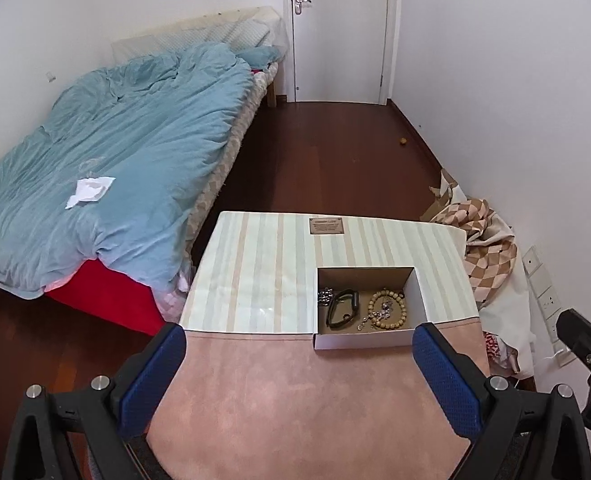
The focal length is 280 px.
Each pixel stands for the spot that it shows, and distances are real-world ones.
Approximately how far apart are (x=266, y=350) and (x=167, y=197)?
35.9 centimetres

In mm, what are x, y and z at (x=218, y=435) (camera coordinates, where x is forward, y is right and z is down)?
(328, -118, 296)

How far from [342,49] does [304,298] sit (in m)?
2.282

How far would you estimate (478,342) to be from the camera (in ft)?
1.337

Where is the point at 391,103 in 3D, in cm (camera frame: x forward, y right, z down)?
(219.5, 87.3, -125.4)

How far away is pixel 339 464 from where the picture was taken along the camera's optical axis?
0.296m

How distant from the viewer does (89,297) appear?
24.88 inches

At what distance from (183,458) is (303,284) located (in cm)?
38.2

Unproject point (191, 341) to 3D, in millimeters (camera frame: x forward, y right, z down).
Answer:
(436, -182, 177)

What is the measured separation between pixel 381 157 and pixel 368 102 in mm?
1017

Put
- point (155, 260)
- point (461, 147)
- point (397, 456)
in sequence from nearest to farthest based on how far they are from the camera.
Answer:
point (397, 456), point (155, 260), point (461, 147)

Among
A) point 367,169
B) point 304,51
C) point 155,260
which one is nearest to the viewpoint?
point 155,260

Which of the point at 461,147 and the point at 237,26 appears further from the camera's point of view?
the point at 237,26

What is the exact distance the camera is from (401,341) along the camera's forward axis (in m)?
0.400

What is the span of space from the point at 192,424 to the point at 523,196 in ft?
3.880

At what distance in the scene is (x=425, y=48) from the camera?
4.419 feet

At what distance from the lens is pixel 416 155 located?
168.0cm

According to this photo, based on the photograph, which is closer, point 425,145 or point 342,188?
point 342,188

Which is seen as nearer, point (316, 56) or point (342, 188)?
point (342, 188)

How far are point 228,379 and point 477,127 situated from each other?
4.494 ft

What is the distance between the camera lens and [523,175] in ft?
2.448

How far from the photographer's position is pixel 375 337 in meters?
0.382

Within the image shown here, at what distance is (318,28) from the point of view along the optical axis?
178.9cm
